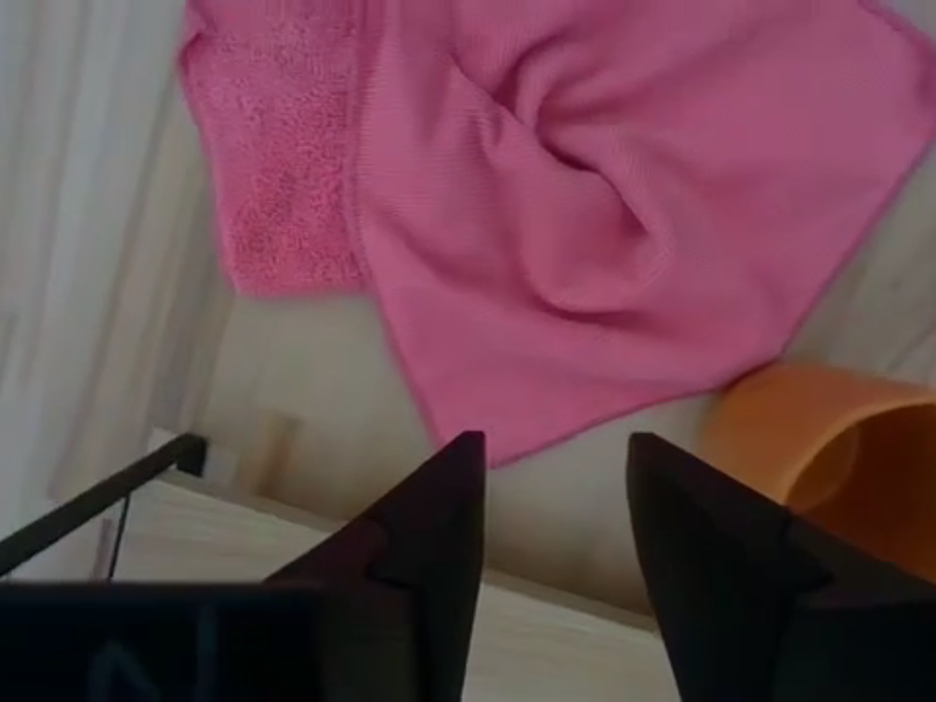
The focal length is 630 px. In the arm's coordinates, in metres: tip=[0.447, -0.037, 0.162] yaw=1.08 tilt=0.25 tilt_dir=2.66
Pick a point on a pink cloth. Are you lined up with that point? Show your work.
Pink cloth: pixel (595, 174)
Going straight down, the gripper lands at: (528, 368)
Error right in the picture ≈ 0.026 m
Error up in the picture ≈ 0.076 m
Picture right, in the arm's axes = (cos(yaw), sin(yaw)) = (cos(1.08), sin(1.08)) = (0.471, 0.882)
Picture up, in the arm's axes = (-sin(yaw), cos(yaw)) = (-0.882, 0.471)
Move = error right × picture right + error up × picture up = 0.026 × (0.471, 0.882) + 0.076 × (-0.882, 0.471) = (-0.055, 0.059) m
Target = tip + move = (0.447, -0.037) + (-0.055, 0.059) = (0.392, 0.022) m
Length of the move = √((-0.055)² + 0.059²) = 0.081 m
Lined up (within 0.02 m)? 0.081 ≥ 0.02, so no
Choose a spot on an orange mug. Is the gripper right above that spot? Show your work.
Orange mug: pixel (890, 459)
Going straight down, the gripper lands at: (528, 368)
Error right in the picture ≈ 0.146 m
Error up in the picture ≈ -0.037 m
Picture right, in the arm's axes = (cos(yaw), sin(yaw)) = (cos(1.08), sin(1.08)) = (0.471, 0.882)
Picture up, in the arm's axes = (-sin(yaw), cos(yaw)) = (-0.882, 0.471)
Move = error right × picture right + error up × picture up = 0.146 × (0.471, 0.882) + (-0.037) × (-0.882, 0.471) = (0.101, 0.111) m
Target = tip + move = (0.447, -0.037) + (0.101, 0.111) = (0.548, 0.074) m
Length of the move = √(0.101² + 0.111²) = 0.150 m
Lined up (within 0.02 m)? 0.150 ≥ 0.02, so no
